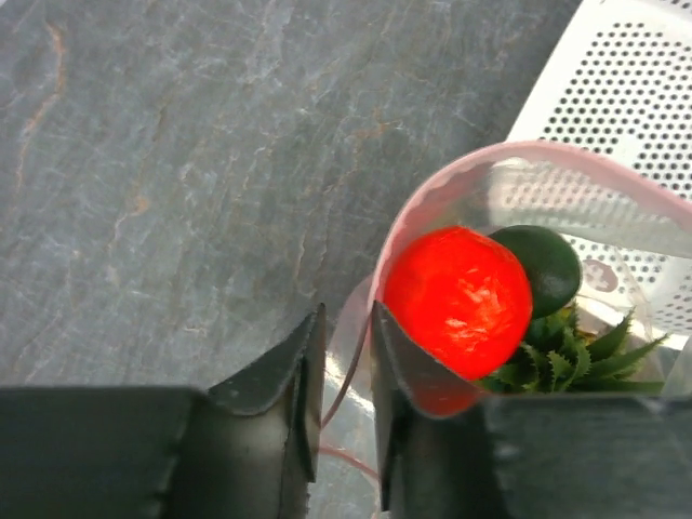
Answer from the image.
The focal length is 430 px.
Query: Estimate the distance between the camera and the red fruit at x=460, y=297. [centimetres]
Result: 19.4 centimetres.
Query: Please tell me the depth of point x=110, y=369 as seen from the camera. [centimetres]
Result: 41.9 centimetres.
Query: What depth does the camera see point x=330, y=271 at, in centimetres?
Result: 42.4 centimetres.
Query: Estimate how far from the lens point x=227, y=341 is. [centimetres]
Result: 41.9 centimetres.
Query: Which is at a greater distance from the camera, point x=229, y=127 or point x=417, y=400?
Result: Point x=229, y=127.
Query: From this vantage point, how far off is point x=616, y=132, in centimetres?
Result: 43.2 centimetres.
